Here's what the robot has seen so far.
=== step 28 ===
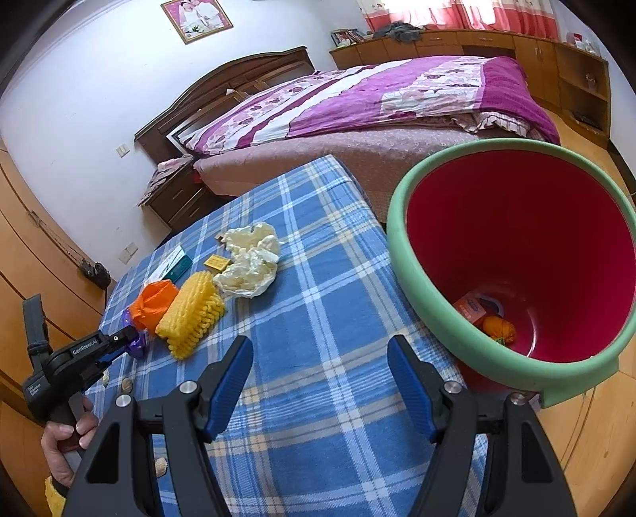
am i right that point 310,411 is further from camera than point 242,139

No.

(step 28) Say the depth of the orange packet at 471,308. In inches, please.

About 11.8 inches.

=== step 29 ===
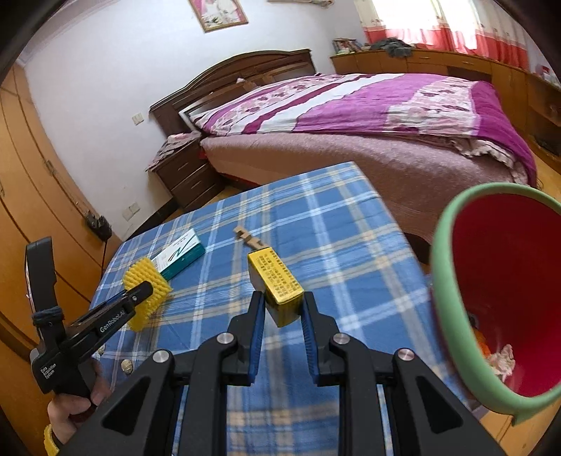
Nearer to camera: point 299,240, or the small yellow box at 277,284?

The small yellow box at 277,284.

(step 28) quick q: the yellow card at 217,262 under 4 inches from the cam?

No.

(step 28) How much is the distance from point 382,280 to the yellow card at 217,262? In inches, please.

About 6.5 inches.

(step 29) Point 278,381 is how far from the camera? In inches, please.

About 5.7 inches.

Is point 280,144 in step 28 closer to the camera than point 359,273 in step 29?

No.

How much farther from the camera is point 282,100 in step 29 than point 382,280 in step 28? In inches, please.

49.3 inches.

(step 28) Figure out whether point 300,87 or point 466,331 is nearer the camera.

Point 466,331.

